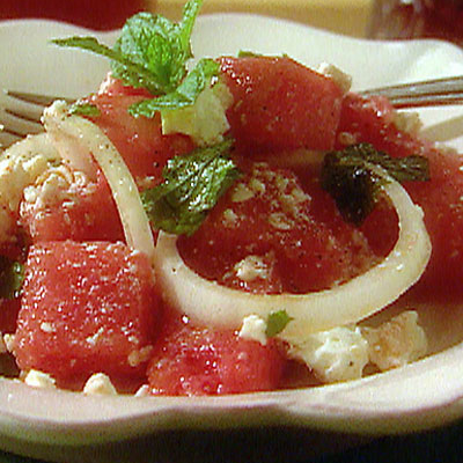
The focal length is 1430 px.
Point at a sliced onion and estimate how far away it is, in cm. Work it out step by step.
Pixel: (302, 305)
Endpoints: (170, 302), (427, 261)
Size in pixels = √((427 - 170)² + (302 - 261)²) = 260 px
Real size ≈ 5.3 cm
Depth = focal length · real size / size in pixels = 1430 · 5.3 / 260 = 29.1 cm
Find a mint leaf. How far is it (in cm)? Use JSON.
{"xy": [151, 46], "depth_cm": 32.2}
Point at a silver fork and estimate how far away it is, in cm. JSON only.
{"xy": [398, 95], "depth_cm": 37.6}
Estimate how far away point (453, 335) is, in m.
0.321
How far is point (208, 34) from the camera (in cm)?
42.1
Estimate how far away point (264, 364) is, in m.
0.279
